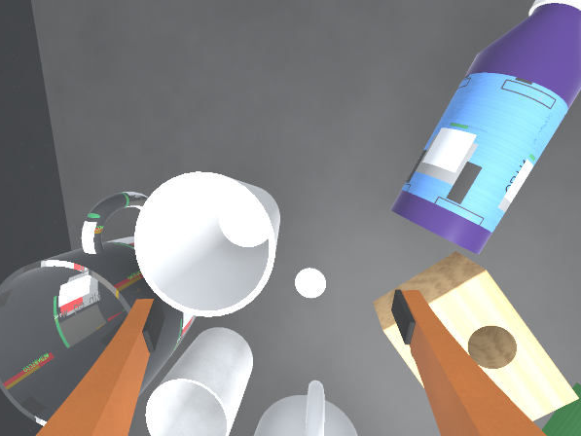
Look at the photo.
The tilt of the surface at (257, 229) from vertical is 90°.
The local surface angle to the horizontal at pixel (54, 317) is 88°.
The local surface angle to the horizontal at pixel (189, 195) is 84°.
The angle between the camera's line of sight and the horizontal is 80°.
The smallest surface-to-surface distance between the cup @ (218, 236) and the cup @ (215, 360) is 6 cm.
